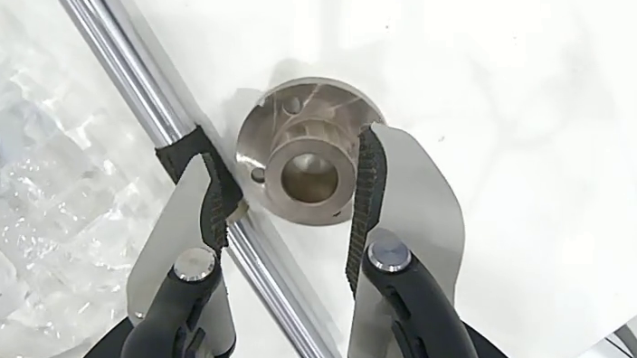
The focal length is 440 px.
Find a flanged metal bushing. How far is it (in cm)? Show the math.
Position in the image: (298, 147)
Edge pixels: (281, 216), (326, 79)
Size in the image = √((326 - 281)² + (216 - 79)²) = 144 px
True size ≈ 4.9 cm
Depth = focal length × true size / size in the image = 440 × 4.9 / 144 = 15.0 cm
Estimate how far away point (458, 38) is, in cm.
14.3
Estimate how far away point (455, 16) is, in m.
0.141
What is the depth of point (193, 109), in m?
0.160
